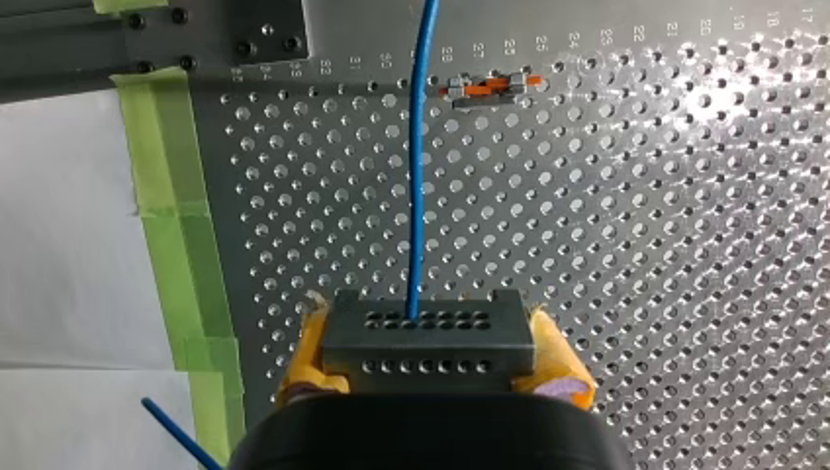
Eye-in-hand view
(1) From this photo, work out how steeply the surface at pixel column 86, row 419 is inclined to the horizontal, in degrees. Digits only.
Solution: 4
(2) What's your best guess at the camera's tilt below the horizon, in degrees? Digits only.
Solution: 77
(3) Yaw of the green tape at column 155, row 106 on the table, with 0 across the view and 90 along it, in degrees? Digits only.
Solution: 84
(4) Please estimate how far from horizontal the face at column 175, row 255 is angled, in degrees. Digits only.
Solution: 0
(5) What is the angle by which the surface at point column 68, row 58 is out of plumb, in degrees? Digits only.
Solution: 86
